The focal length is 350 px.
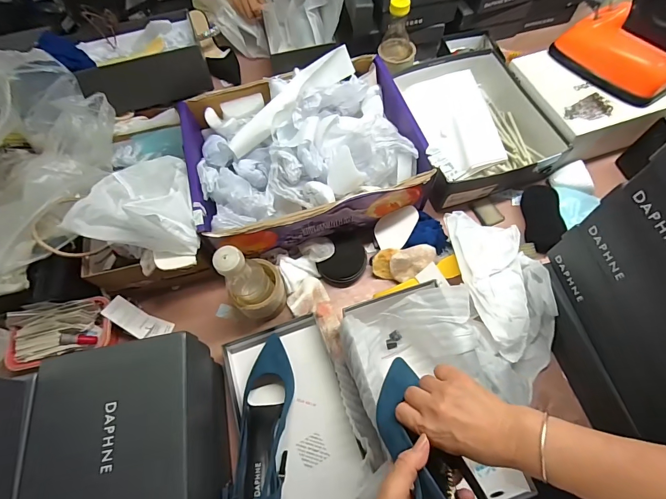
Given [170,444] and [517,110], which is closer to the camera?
[170,444]

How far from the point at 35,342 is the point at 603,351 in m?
0.881

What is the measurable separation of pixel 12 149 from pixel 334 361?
2.189ft

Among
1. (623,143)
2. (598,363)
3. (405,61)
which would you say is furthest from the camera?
(405,61)

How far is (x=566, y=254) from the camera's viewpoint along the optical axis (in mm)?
518

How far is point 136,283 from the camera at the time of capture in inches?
25.43

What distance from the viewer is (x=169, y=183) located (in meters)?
0.602

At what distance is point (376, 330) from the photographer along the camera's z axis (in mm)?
577

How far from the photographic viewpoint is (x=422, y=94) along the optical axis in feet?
2.554

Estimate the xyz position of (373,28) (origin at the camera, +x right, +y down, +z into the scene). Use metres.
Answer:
(0.095, -0.514, 0.820)

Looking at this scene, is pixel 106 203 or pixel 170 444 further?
pixel 106 203

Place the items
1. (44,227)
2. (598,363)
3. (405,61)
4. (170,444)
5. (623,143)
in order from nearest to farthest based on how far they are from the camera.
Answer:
(170,444) → (598,363) → (44,227) → (623,143) → (405,61)

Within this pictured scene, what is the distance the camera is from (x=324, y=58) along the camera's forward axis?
2.098 ft

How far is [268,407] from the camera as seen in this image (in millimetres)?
560

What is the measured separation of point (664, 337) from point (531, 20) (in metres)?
0.852

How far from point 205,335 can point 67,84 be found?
19.46 inches

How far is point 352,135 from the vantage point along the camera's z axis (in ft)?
2.027

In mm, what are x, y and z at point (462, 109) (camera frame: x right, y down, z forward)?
(276, -299, 751)

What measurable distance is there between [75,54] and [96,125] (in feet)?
0.477

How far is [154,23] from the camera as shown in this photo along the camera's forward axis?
2.262 ft

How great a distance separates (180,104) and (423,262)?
0.540 meters

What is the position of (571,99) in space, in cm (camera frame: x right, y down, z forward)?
(45.3, -28.5, 66.9)

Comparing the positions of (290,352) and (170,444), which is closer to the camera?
(170,444)
